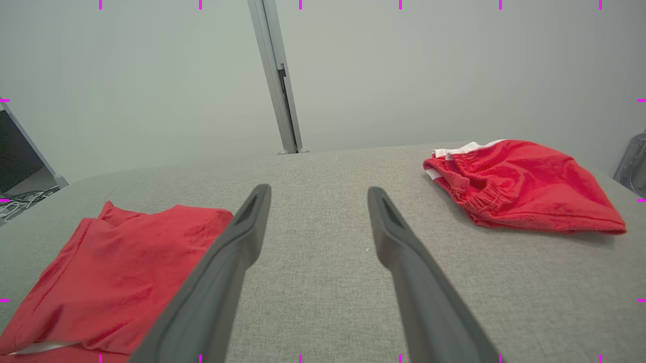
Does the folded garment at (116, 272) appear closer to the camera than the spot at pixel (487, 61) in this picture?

Yes.

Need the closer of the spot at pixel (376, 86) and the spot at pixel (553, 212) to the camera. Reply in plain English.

That's the spot at pixel (553, 212).

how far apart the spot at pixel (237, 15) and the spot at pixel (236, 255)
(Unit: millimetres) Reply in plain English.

717 millimeters

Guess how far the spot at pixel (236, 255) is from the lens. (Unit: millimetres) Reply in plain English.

Estimated at 74 millimeters.

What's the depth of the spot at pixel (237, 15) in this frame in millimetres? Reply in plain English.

Roughly 616 millimeters.

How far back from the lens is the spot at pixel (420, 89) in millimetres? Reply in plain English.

The camera is 656 millimeters from the spot at pixel (420, 89).

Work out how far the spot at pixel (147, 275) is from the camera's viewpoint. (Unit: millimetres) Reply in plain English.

Somewhere near 228 millimeters.

